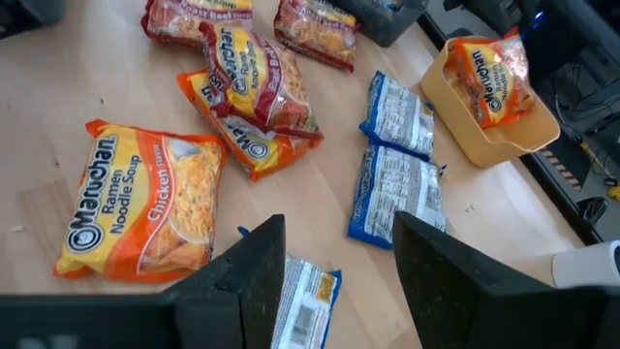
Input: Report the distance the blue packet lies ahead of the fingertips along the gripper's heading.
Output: 125 mm
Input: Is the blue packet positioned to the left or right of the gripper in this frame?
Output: Left
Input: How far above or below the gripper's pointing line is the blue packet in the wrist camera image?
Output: Down by 138 mm
